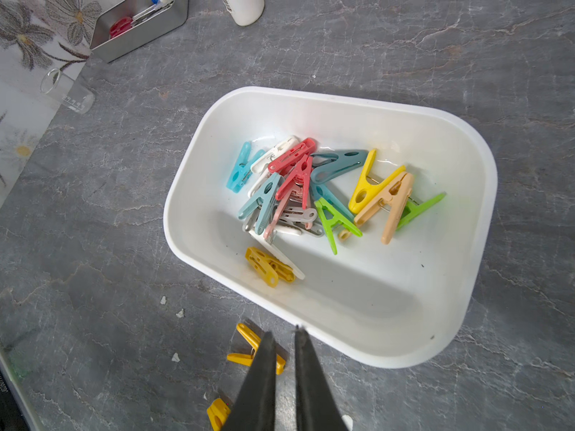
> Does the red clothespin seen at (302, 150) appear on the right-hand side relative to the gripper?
yes
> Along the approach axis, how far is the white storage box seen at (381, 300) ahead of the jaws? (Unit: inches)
3.5 in
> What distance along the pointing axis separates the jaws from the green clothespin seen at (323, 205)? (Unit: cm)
13.9 cm
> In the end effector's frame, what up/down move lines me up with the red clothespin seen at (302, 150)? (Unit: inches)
1.0 in up
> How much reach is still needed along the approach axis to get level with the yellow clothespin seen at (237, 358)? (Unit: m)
0.082 m
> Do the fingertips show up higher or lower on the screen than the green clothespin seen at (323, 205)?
lower
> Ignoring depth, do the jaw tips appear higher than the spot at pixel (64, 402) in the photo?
yes
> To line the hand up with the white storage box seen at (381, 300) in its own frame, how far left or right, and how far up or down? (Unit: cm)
8.4 cm right, 6.8 cm down
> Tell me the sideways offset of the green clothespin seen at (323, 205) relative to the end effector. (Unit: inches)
1.5 in right
